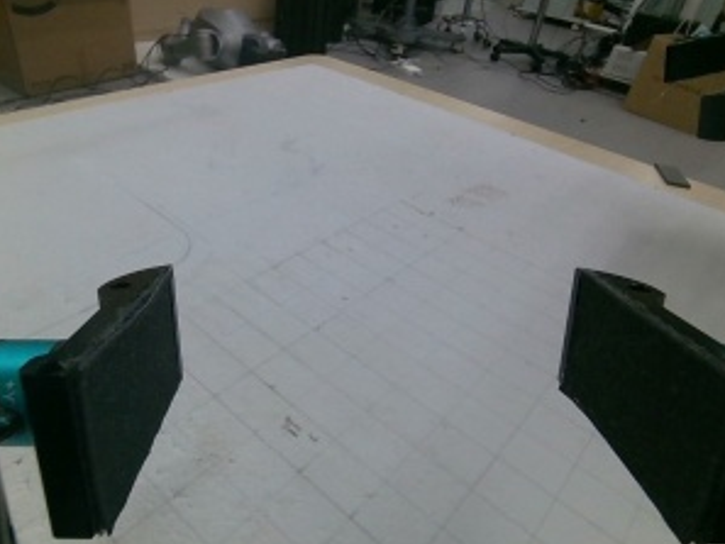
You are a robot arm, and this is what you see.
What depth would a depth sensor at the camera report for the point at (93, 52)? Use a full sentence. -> Relative to the camera, the point at (93, 52) sits at a depth of 2.217 meters.
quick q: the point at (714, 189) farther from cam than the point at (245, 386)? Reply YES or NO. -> YES
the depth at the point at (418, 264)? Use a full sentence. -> The camera's distance to the point at (418, 264) comes out to 0.307 meters.
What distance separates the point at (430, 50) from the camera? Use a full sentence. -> Seen from the camera, the point at (430, 50) lies at a depth of 3.679 meters.
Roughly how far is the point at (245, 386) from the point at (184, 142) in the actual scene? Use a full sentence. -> Going straight from the point at (245, 386) to the point at (184, 142) covers 0.247 meters.
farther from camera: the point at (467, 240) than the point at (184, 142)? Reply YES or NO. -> NO
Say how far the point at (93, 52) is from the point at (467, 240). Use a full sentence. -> Between the point at (93, 52) and the point at (467, 240), the distance is 2.440 meters.
